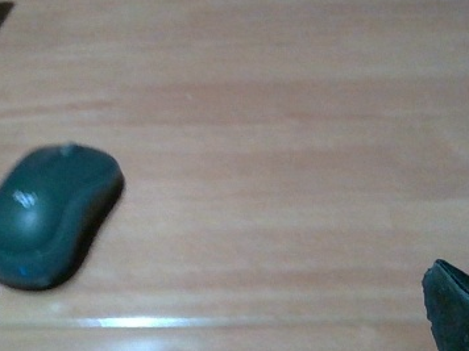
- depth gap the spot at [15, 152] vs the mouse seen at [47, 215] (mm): 76
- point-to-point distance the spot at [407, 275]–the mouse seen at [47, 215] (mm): 187
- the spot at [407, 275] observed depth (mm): 285
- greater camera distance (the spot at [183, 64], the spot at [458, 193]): spot at [183, 64]
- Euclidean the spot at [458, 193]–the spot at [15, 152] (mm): 274
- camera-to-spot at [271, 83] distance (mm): 385
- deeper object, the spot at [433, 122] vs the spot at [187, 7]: spot at [187, 7]
